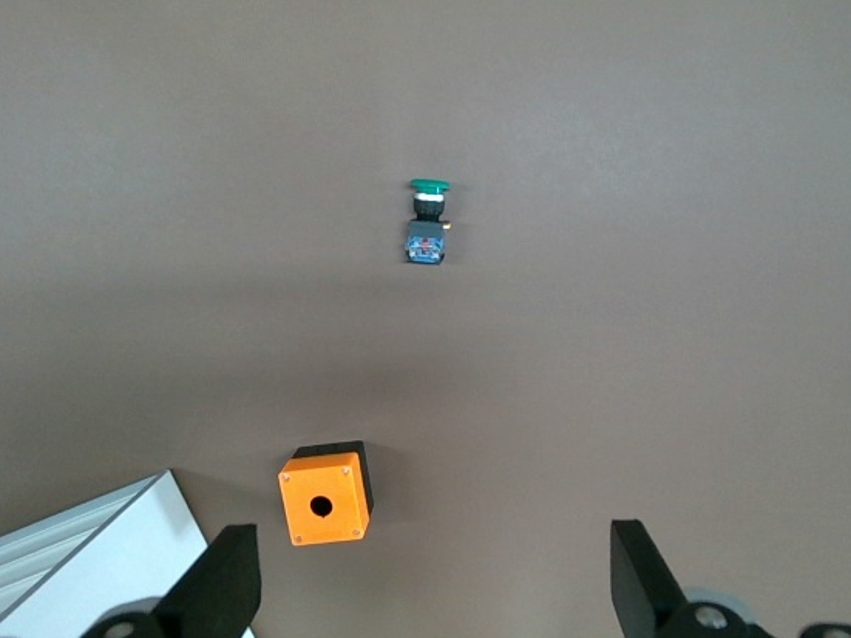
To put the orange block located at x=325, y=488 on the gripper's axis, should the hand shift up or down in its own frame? down
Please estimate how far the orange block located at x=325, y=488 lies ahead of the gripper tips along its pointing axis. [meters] 0.396 meters
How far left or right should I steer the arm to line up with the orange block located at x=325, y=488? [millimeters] 129 millimeters left
